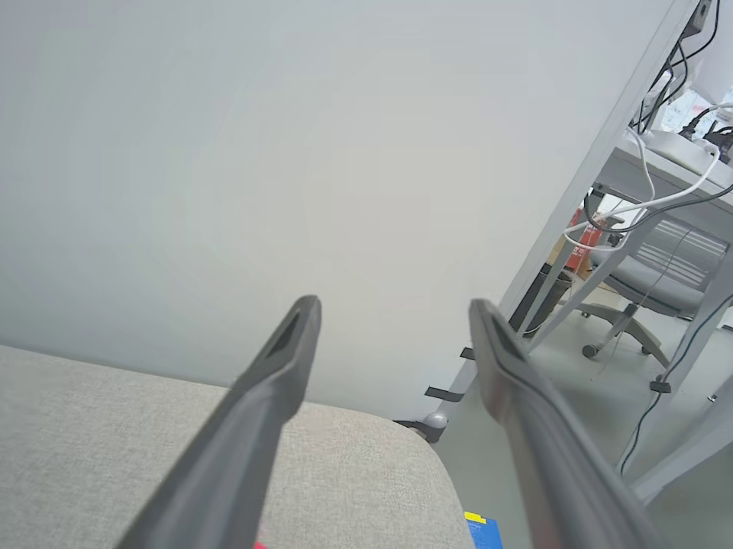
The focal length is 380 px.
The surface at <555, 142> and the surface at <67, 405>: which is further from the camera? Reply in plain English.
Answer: Given the surface at <555, 142> and the surface at <67, 405>, the farther one from the lens is the surface at <555, 142>.
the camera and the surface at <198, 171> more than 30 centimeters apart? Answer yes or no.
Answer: Yes
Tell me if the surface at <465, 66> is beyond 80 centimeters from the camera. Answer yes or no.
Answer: No
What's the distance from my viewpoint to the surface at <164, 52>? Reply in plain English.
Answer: In camera coordinates, the surface at <164, 52> has a depth of 39 centimeters.
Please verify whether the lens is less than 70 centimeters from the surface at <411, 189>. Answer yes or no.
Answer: Yes
